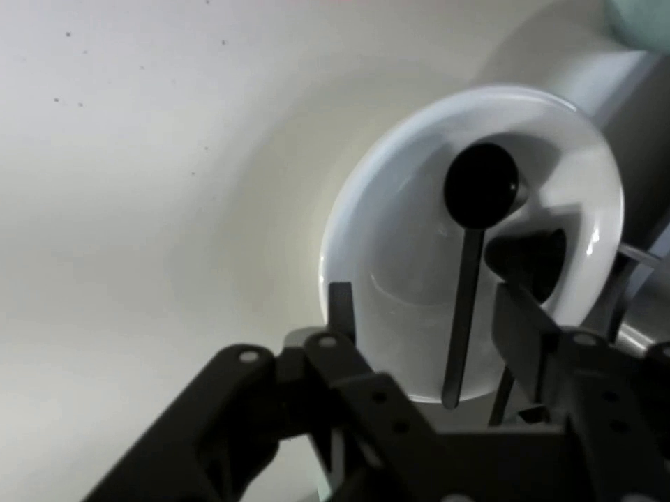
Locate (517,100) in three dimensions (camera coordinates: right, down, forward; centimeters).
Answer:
(7.0, -5.7, 19.6)

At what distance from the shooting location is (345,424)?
0.317 feet

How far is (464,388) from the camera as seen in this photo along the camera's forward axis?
0.798ft

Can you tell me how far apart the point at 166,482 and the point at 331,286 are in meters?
0.086

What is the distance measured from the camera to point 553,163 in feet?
0.734

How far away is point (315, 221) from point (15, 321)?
0.124 metres

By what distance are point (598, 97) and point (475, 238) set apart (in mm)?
95

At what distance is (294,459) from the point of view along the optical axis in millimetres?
266

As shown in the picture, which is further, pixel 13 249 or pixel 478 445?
pixel 13 249

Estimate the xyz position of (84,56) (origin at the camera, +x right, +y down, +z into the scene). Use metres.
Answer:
(-0.084, -0.065, 0.172)

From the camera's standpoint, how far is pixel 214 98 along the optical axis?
18.9cm

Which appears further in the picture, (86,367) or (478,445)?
(86,367)

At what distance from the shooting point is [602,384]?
9.9 centimetres

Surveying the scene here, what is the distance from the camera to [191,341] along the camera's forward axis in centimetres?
22.3

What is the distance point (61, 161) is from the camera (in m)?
0.181

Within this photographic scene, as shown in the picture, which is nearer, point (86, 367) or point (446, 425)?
point (86, 367)

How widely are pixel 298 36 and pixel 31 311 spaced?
0.481 ft

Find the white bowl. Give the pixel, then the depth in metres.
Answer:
(399, 265), 0.235 metres
